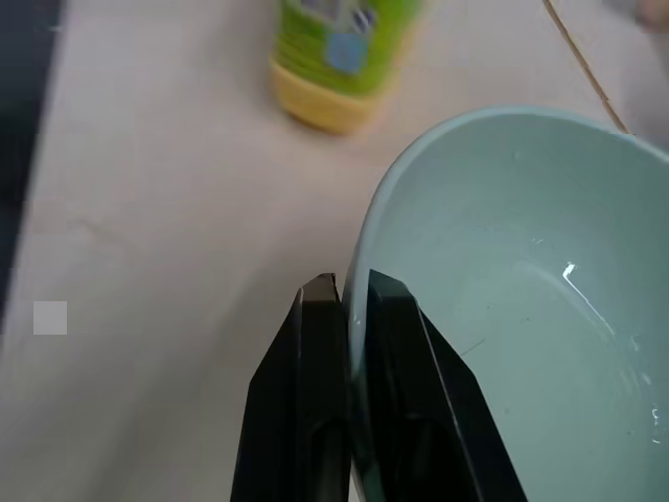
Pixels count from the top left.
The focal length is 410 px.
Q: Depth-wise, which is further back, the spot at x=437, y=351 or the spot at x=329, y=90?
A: The spot at x=329, y=90
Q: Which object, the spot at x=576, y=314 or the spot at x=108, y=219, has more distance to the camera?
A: The spot at x=108, y=219
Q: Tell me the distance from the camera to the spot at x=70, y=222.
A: 17.0 cm
